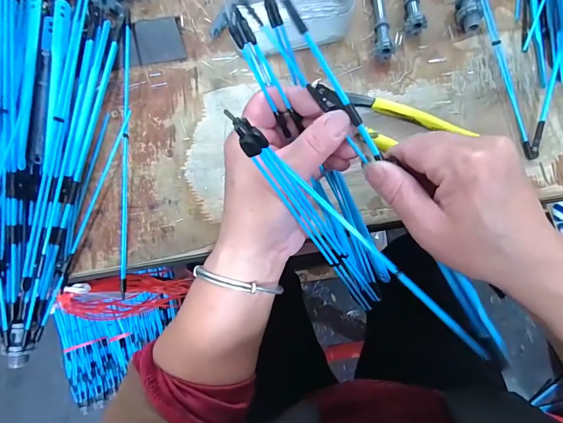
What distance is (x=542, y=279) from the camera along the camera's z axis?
189mm

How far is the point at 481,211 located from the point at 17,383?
147.0 cm

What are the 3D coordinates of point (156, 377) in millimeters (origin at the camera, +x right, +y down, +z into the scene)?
(-85, 113, 248)

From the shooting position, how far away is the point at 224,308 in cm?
23.8

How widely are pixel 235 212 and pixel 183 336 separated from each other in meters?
0.099

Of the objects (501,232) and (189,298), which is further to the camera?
(189,298)

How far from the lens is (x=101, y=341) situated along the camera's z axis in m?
1.008

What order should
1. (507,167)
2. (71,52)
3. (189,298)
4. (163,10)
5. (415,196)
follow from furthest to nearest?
(163,10), (71,52), (189,298), (415,196), (507,167)

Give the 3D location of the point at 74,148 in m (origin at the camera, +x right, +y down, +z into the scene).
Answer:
(-0.182, -0.055, 0.328)

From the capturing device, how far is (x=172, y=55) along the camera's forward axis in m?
0.374

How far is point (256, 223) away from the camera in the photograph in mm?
222

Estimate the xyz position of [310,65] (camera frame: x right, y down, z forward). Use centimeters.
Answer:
(2.9, -14.5, 36.9)

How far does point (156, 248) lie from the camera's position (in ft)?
1.089

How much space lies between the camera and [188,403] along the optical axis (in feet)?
0.793

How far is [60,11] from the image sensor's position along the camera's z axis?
1.029ft

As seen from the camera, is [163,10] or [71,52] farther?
[163,10]

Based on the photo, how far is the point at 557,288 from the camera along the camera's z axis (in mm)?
188

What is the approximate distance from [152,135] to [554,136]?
38.4 centimetres

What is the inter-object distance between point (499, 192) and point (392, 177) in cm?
5.6

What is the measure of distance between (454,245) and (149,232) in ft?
0.834

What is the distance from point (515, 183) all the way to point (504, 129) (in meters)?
0.198

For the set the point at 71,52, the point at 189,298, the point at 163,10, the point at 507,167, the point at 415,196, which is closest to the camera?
the point at 507,167
